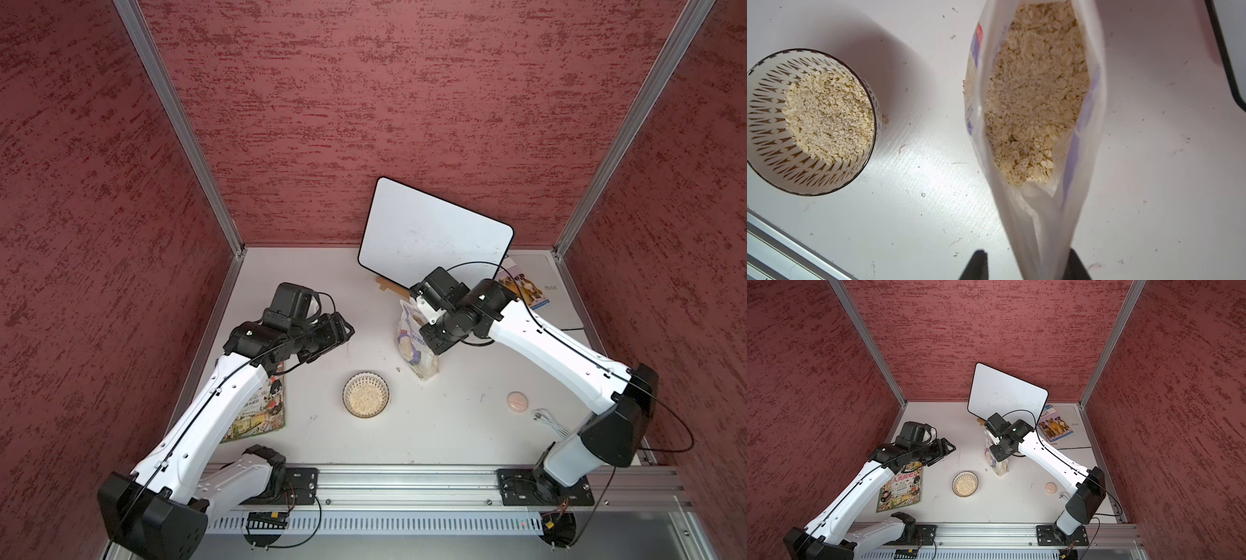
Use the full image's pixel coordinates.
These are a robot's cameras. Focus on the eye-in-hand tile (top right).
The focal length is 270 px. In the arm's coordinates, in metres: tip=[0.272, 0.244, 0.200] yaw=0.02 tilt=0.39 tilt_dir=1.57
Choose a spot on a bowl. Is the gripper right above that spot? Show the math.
Bowl: pixel (763, 134)
Going straight down, the gripper lands at: (1022, 265)
Gap right in the image ≈ -0.225 m
Gap up in the image ≈ 0.020 m
Image right, in the arm's axes = (cos(yaw), sin(yaw)) = (cos(0.02), sin(0.02)) = (1.000, 0.020)
Image up, in the arm's axes = (-sin(yaw), cos(yaw)) = (-0.020, 1.000)
Move = gap right · image right + gap up · image up = -0.225 · (1.000, 0.020) + 0.020 · (-0.020, 1.000) = (-0.225, 0.015) m
Goal = tip + move = (0.272, 0.244) + (-0.225, 0.015) = (0.047, 0.259) m
Distance to move = √((-0.225)² + 0.015²) = 0.225 m
Lined up (within 0.02 m)? 0.225 ≥ 0.02, so no
